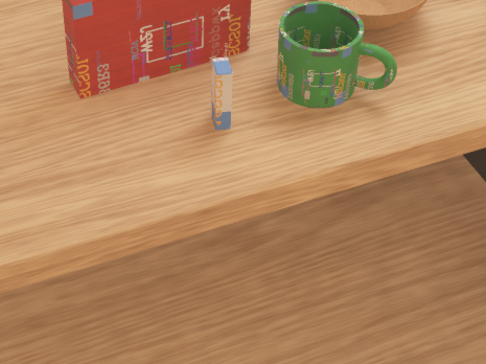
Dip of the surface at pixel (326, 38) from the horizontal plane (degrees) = 88
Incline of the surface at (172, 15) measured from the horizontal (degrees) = 90
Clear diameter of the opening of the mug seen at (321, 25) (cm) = 6.3
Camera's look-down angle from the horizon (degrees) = 44
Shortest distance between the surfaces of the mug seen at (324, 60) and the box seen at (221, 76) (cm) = 5.3
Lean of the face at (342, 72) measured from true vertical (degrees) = 2
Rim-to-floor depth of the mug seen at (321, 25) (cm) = 5.4
